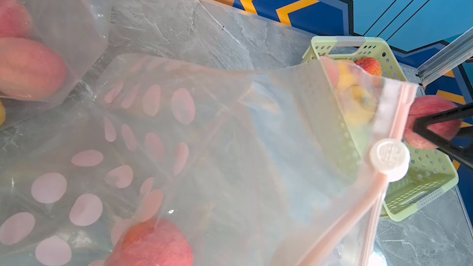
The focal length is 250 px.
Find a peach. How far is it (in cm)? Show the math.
Pixel: (22, 67)
Edge pixels: (15, 98), (28, 39)
Apparent span = √((28 − 15)² + (98 − 39)²) = 60 px
True span ≈ 5.9 cm
Depth = focal length × true span ÷ apparent span = 250 × 5.9 ÷ 60 = 24.6 cm
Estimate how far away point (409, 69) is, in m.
0.72
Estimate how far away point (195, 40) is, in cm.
40.6
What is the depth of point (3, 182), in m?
0.25
